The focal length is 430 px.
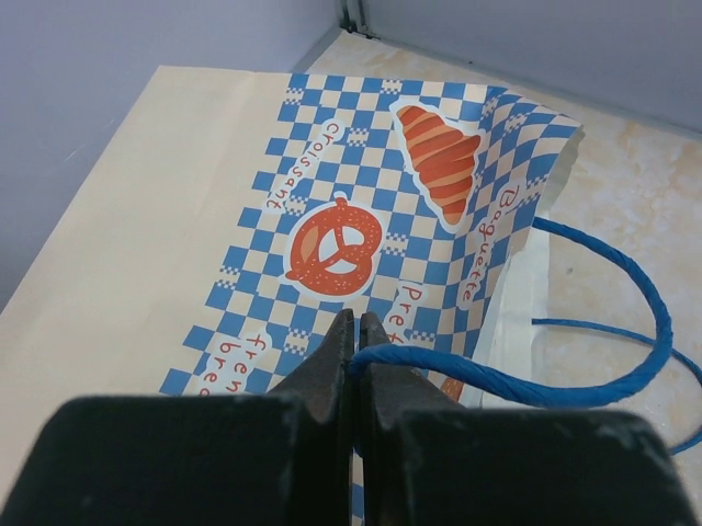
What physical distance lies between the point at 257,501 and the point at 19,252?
1.431 ft

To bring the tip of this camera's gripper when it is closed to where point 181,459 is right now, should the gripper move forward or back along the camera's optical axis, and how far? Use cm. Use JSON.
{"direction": "back", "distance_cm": 11.8}

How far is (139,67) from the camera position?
0.376 metres

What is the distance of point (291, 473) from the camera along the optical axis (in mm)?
34

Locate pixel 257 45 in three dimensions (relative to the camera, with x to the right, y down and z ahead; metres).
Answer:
(-0.109, -0.240, 0.467)

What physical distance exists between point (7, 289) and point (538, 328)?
437mm

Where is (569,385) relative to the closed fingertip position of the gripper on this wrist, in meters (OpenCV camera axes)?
(0.148, 0.066, 0.148)

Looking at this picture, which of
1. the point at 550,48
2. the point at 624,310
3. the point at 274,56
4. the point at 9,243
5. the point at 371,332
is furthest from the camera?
the point at 274,56

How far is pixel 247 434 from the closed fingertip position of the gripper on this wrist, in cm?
11.7

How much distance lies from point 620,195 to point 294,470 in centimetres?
40.1

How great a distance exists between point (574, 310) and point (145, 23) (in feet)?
1.387

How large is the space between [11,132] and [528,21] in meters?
0.470

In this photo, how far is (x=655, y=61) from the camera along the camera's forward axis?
38.6 cm

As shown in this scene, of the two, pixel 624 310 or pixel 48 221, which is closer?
pixel 624 310

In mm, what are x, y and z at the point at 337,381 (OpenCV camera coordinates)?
(-4, 23, 84)

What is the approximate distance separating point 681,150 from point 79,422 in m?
0.466

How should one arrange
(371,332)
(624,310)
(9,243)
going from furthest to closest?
1. (9,243)
2. (624,310)
3. (371,332)

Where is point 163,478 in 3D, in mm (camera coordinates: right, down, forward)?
(-14, 15, 30)

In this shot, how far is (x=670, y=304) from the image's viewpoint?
0.313m

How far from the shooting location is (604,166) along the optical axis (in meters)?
0.373

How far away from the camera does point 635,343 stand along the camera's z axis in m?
0.304

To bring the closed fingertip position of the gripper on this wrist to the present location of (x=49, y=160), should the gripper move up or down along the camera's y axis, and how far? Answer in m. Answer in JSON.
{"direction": "up", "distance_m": 0.105}

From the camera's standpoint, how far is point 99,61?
1.141 feet

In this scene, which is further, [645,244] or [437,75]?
[437,75]

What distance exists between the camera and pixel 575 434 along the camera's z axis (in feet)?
0.105

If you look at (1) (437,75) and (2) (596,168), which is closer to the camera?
(2) (596,168)

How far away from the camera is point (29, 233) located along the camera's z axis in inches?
14.25
